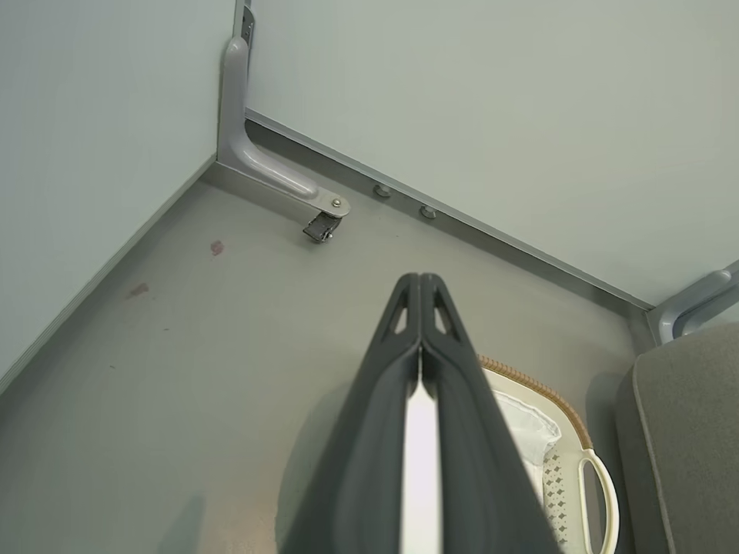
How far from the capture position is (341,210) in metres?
0.597

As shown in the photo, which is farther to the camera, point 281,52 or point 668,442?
point 281,52

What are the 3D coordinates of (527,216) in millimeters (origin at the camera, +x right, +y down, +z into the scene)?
(296, -113, 672)

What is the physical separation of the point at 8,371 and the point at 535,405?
0.538m

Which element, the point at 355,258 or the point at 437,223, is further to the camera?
the point at 437,223

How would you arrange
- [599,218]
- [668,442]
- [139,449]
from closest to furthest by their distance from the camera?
[139,449] < [668,442] < [599,218]

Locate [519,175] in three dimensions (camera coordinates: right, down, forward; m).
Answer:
(0.256, -0.173, 0.614)

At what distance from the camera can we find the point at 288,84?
59.3cm

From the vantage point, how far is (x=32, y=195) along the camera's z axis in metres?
0.284

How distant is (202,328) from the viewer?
1.641ft

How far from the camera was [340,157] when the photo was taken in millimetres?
672

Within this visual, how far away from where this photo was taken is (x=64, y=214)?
325mm

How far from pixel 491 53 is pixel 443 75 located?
71mm

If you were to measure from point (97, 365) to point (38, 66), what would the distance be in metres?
0.317

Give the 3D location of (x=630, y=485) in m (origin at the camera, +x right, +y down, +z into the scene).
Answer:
(0.382, 0.307, 0.511)

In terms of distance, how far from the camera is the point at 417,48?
1.667 feet

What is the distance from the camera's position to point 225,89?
1.557 ft

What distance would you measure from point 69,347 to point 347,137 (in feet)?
1.551

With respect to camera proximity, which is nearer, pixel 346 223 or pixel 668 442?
pixel 668 442

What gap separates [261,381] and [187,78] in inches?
13.83

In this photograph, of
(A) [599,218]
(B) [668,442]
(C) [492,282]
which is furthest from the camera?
(C) [492,282]

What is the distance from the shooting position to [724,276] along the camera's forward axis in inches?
25.49

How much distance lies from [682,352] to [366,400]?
2.101ft
